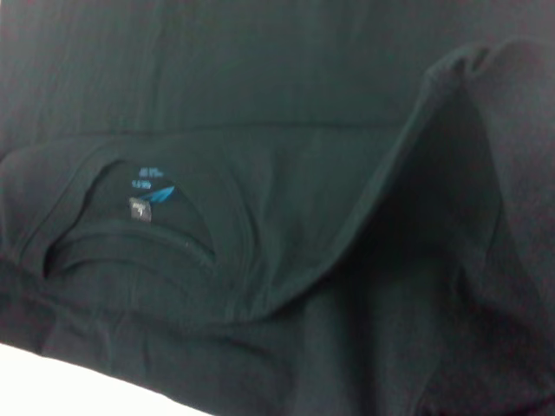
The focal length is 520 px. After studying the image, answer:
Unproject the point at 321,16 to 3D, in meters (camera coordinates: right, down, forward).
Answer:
(0.021, -0.107, 0.293)

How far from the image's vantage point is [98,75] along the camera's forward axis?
403 millimetres

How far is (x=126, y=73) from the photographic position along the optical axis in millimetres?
385

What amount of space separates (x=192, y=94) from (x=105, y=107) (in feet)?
0.28

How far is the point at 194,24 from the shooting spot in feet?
1.16

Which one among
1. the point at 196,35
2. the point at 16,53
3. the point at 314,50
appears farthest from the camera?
the point at 16,53

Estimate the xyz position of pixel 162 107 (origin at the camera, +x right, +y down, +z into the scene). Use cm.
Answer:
(-8.1, -6.9, 35.8)

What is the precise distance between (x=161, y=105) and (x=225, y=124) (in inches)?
2.35

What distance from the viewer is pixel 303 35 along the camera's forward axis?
0.30 m

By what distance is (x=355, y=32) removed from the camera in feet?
0.93

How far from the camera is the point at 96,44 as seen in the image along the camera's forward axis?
16.14 inches

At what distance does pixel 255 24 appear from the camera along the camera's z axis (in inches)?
12.60

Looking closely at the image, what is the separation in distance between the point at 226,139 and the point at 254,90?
3.4 cm

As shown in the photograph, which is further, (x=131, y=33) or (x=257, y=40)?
(x=131, y=33)

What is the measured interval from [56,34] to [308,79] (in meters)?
0.26

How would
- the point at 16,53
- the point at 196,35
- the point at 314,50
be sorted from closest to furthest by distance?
the point at 314,50 → the point at 196,35 → the point at 16,53

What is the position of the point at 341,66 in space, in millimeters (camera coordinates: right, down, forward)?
(32, -78, 287)

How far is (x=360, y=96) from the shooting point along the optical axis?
28.0 centimetres

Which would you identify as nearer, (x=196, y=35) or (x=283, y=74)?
(x=283, y=74)

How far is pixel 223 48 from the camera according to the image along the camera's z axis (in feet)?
1.09

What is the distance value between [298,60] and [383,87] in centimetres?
5.5

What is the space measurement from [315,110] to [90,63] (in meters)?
0.21

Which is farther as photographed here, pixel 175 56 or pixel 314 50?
pixel 175 56
